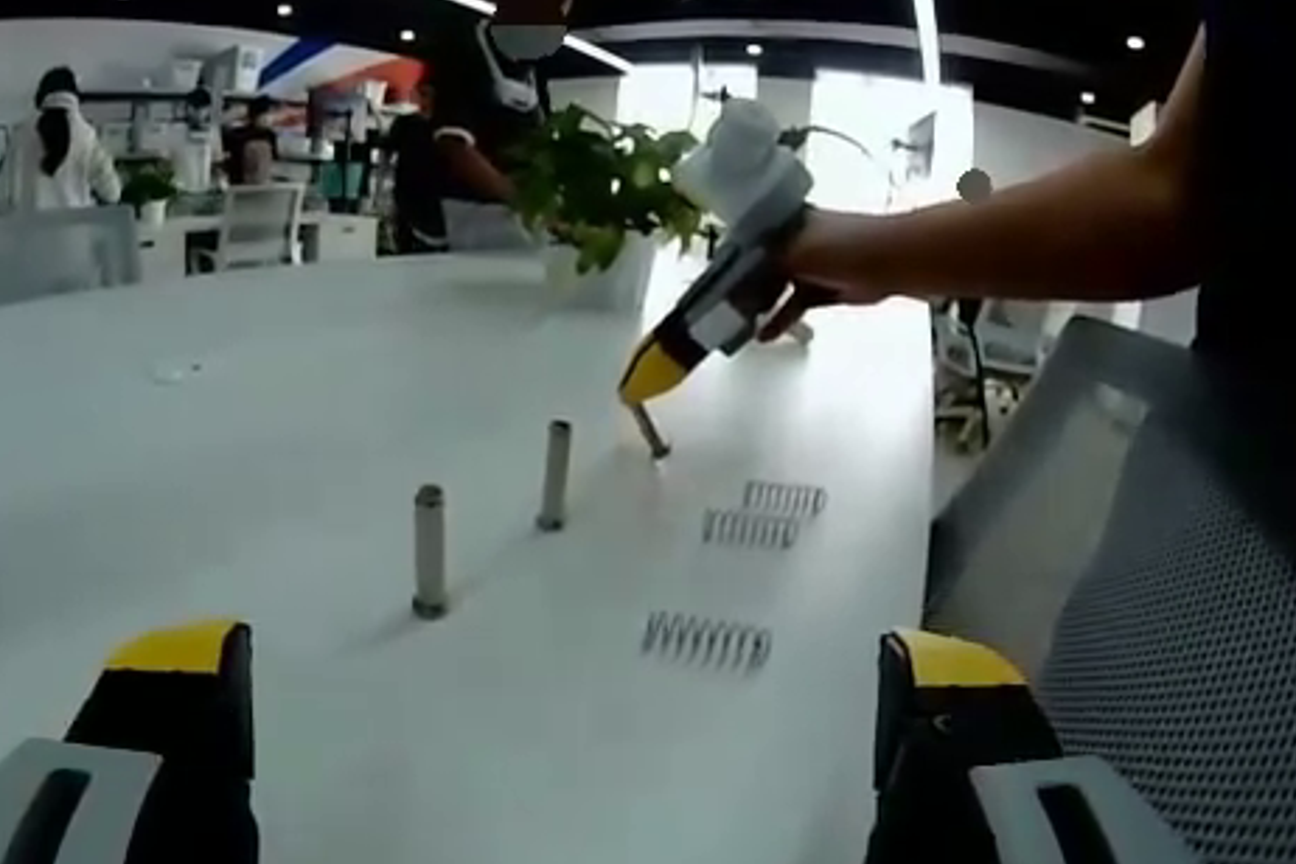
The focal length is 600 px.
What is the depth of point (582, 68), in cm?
551.7
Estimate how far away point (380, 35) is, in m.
4.46
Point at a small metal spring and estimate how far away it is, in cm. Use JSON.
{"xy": [677, 635], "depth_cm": 23.0}
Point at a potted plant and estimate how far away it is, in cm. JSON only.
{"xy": [596, 178], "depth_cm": 85.7}
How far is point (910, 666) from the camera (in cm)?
8.3
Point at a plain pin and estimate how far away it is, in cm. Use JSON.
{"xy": [551, 520], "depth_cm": 30.0}
